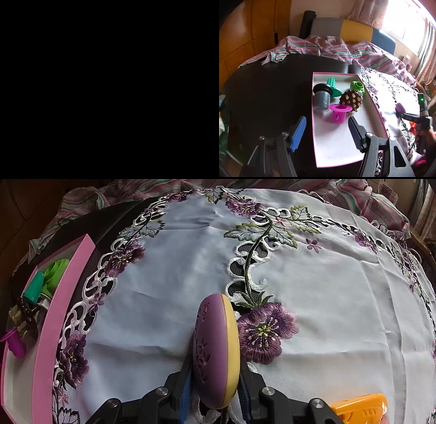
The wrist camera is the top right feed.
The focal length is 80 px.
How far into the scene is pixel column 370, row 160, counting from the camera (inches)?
~1.6 inches
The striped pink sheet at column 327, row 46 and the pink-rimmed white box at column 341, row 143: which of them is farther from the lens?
The striped pink sheet
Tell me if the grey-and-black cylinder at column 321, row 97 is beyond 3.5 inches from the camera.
Yes
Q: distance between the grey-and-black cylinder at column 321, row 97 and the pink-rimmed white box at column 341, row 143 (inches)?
~4.9 inches
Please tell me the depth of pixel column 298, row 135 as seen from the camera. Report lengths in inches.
~3.3 inches
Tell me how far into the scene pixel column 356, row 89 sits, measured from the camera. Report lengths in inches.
~10.2 inches
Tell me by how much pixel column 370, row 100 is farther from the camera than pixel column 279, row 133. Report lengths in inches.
~3.0 inches
